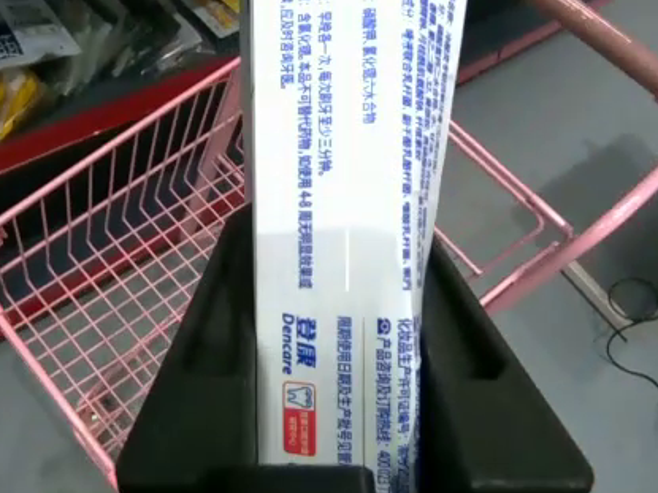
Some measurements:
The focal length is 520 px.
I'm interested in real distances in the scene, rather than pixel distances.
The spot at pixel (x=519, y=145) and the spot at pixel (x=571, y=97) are 37 centimeters apart.
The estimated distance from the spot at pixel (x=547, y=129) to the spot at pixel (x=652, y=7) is 105 centimeters.
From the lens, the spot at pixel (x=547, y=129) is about 185 centimeters away.
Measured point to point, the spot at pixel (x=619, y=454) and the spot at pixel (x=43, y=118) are 141 centimeters apart.
